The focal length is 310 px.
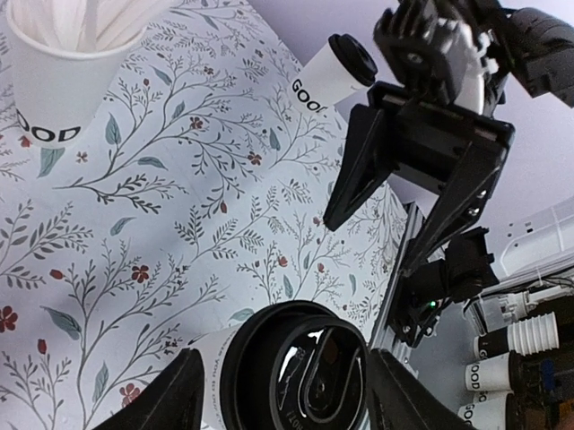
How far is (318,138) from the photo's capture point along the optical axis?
1.446ft

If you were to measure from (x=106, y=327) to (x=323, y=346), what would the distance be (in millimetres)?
144

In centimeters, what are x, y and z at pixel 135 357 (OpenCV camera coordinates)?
(-10.2, 10.1, 17.7)

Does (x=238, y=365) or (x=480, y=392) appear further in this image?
(x=480, y=392)

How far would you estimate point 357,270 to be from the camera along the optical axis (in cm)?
38.3

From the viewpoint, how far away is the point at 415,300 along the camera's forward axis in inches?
16.67

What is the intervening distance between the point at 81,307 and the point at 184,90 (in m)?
0.23

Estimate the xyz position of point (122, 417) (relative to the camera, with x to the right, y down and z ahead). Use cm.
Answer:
(-3.7, 4.7, 5.2)

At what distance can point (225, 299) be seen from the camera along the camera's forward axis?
244 millimetres

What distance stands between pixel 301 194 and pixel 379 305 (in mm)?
186

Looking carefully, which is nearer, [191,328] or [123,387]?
[123,387]

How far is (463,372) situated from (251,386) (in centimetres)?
63.1

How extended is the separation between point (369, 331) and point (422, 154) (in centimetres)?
25.1

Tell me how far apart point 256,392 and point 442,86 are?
0.16 m

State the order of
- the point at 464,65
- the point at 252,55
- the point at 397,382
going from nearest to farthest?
1. the point at 397,382
2. the point at 464,65
3. the point at 252,55

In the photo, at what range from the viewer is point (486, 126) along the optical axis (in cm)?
14.9

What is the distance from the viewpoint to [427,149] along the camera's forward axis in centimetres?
18.1

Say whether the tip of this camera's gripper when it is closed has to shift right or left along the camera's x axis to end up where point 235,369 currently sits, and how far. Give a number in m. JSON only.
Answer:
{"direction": "left", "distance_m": 0.021}

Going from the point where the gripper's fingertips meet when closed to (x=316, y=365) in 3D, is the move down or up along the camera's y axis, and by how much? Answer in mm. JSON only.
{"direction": "down", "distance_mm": 21}

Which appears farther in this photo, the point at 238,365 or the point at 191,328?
the point at 191,328

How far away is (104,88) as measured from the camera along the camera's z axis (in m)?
0.17

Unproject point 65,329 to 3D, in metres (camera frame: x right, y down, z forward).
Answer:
(-0.141, 0.077, 0.152)

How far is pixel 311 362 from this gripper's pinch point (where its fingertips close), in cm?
4.0

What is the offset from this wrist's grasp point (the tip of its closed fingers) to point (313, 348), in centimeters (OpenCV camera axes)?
(1.3, 1.2, 3.7)

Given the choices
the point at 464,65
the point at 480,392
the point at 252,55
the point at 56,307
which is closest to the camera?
the point at 464,65

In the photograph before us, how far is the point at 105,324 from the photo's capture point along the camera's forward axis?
17.2cm

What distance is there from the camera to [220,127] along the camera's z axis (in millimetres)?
315
